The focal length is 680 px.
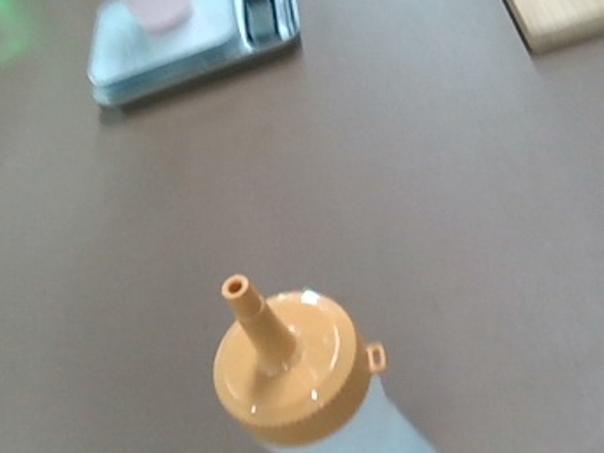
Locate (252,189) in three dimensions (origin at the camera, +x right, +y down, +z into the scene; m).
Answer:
(-0.037, -0.027, 0.534)

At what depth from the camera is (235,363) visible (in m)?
0.23

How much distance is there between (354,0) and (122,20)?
228 millimetres

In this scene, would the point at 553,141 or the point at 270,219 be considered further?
the point at 270,219

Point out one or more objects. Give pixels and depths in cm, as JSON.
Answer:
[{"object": "bottle", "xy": [340, 441], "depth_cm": 23.0}]

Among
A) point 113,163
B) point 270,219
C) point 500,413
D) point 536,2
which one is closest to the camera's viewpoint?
point 500,413

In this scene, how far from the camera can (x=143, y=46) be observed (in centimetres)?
65.4

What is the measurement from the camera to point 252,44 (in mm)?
627

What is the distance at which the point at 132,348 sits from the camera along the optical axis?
0.47 metres

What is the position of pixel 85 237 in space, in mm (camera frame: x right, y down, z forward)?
(-175, 10, 564)

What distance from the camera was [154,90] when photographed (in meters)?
0.65

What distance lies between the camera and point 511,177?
455mm

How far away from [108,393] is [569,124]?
36.2 cm

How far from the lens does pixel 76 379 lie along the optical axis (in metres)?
0.47

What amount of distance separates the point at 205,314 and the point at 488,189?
0.21 m

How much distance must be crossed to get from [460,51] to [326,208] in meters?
0.18

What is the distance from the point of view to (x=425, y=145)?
1.646 feet
